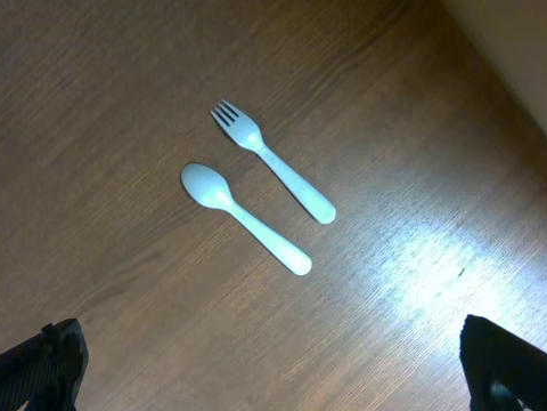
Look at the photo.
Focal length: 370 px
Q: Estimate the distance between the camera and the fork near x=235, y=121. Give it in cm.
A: 35.2 cm.
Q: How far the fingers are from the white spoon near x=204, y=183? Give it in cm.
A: 26.9 cm.
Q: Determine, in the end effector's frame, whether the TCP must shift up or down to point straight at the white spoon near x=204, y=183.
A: Down.
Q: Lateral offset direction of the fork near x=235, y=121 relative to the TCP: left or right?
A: Left.
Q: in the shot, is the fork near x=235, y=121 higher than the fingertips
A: Yes.
